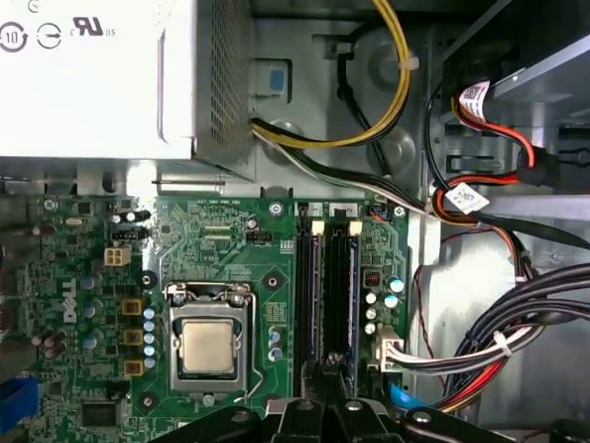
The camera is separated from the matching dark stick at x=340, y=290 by 22.7 centimeters.
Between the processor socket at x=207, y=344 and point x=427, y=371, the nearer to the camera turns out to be point x=427, y=371.
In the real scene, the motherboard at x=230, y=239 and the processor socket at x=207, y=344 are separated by 6.3 centimeters, point to point.
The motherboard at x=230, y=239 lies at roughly 23.4 centimeters from the camera.
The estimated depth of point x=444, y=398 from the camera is 19.0 centimeters.
